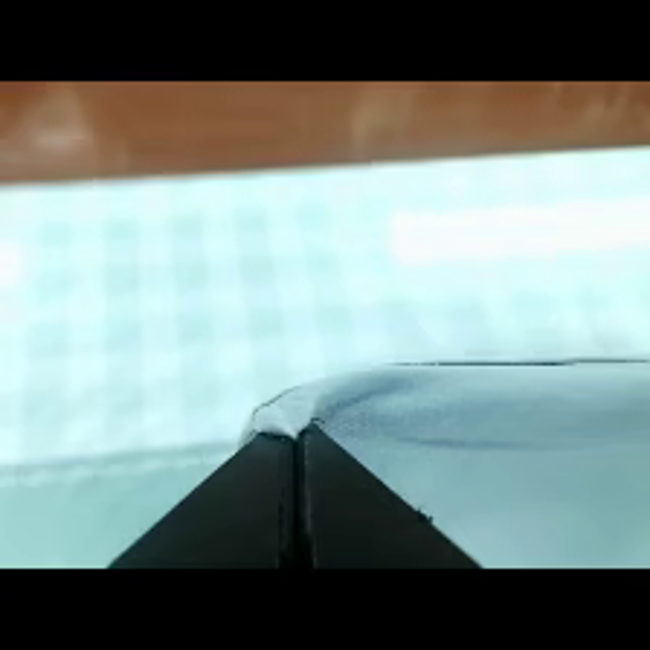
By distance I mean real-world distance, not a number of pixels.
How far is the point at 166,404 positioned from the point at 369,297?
25.5 cm

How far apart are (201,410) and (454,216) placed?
0.40 metres

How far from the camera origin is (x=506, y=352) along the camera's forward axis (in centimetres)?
76.0

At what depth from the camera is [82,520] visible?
25.14 inches

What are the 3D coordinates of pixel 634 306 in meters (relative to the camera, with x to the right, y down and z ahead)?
(0.382, -0.035, 0.803)

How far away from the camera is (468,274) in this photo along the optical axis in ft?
2.66

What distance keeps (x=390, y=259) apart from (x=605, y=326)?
0.25 metres

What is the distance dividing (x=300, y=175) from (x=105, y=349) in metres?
0.33

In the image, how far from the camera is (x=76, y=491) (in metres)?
0.65

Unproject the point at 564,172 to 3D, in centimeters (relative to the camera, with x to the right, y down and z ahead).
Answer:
(34.1, -21.3, 90.7)

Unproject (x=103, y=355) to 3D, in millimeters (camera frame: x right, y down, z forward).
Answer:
(-208, 20, 727)

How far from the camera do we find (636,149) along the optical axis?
944mm

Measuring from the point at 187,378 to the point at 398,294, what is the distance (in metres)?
0.26

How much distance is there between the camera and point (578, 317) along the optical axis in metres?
0.79

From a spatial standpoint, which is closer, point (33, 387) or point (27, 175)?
point (33, 387)

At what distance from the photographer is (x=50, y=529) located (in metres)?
0.63

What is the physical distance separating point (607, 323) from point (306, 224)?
0.36m

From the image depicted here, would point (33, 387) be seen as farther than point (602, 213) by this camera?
No

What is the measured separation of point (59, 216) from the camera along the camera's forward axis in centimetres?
81.7

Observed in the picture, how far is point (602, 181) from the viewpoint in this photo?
90.3 centimetres
